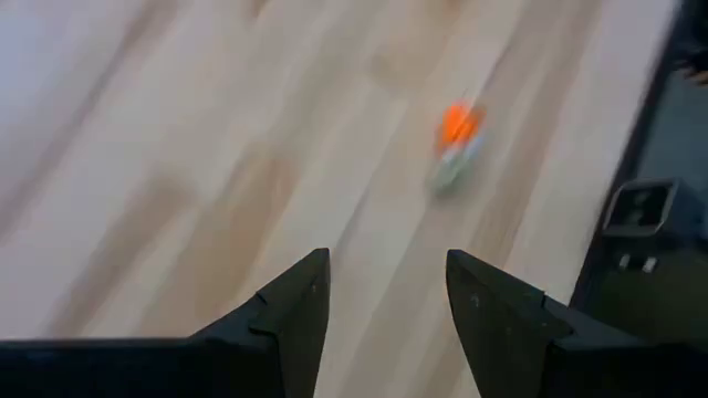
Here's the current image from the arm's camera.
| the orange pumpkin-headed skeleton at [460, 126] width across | 3.0 cm |
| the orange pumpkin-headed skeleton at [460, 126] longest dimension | 6.4 cm |
